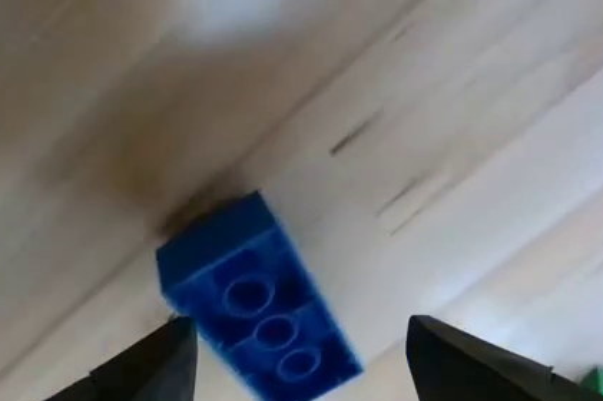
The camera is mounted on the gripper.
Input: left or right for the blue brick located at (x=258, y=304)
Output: Left
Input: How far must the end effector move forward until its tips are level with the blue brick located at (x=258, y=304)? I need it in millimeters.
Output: 12 millimeters
